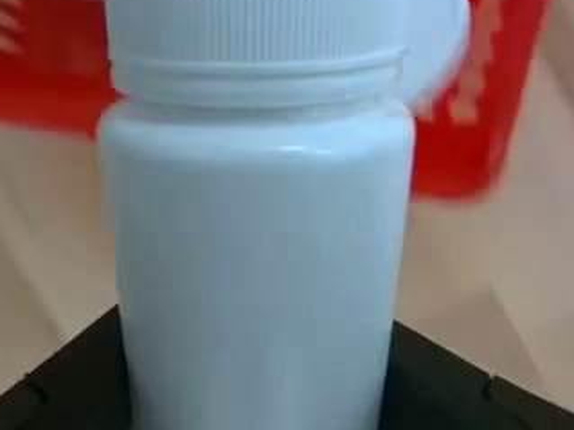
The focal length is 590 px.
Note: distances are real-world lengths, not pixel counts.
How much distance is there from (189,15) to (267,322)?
0.112 feet

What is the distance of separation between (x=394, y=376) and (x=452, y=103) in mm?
70

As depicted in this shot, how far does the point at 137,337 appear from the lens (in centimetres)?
7.5

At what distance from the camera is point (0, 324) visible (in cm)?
20.0

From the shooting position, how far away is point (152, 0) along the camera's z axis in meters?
0.060

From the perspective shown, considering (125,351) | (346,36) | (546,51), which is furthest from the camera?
(546,51)

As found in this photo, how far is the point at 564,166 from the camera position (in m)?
0.189

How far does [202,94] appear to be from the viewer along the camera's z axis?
0.061 m

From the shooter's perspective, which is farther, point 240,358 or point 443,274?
point 443,274

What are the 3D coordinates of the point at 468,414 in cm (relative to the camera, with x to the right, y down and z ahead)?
(2.0, 2.3, 6.9)

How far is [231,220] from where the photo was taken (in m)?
0.063

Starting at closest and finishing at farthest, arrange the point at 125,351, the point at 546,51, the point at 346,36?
the point at 346,36 < the point at 125,351 < the point at 546,51

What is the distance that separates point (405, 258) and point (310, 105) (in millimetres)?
139

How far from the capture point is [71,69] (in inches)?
7.10

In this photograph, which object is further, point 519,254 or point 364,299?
point 519,254

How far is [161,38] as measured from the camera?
6.0 centimetres

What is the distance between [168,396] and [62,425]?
1.6 cm

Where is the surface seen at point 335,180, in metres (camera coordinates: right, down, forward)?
(0.005, -0.004, 0.064)

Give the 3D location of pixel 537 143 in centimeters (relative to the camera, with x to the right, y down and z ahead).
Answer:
(7.3, -2.1, 18.8)

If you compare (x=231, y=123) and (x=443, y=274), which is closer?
(x=231, y=123)

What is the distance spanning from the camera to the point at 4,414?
0.061 metres

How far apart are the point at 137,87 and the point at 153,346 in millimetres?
32
